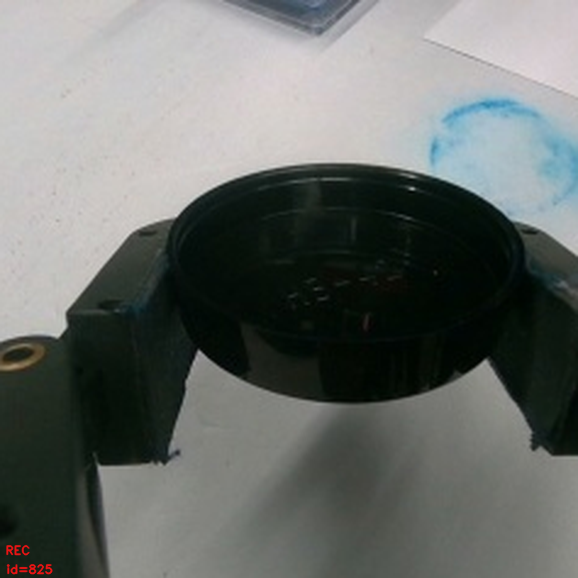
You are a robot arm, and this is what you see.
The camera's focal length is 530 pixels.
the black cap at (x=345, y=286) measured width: 5.7 centimetres
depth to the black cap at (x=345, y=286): 10.2 centimetres
